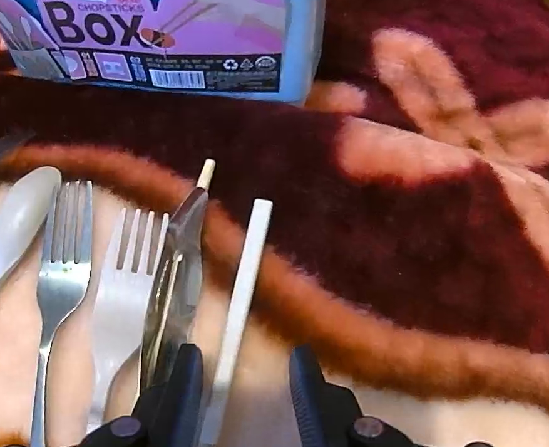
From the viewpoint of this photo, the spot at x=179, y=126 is 166 mm away.
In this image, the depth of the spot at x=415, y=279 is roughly 136 mm.
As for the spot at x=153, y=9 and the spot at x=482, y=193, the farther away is the spot at x=482, y=193.
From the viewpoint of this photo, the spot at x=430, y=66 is 195 mm away.
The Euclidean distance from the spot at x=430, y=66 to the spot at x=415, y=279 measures 131 mm.
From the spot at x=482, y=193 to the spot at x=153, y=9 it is 157 mm.
